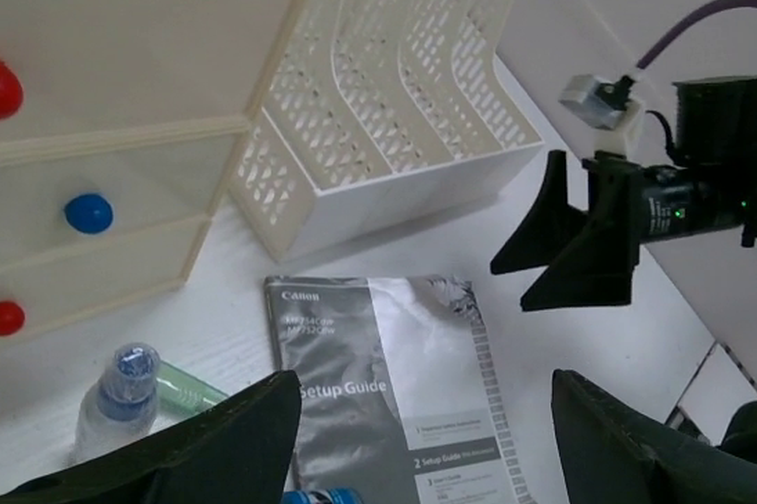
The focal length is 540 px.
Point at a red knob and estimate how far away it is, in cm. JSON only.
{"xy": [10, 313], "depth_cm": 28.0}
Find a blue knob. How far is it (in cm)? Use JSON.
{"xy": [89, 211], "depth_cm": 24.6}
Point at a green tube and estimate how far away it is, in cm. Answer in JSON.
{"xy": [184, 393], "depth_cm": 34.3}
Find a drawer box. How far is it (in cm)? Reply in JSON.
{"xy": [123, 269], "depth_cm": 32.0}
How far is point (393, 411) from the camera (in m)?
0.42
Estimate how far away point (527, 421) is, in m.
0.51
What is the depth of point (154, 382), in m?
0.23
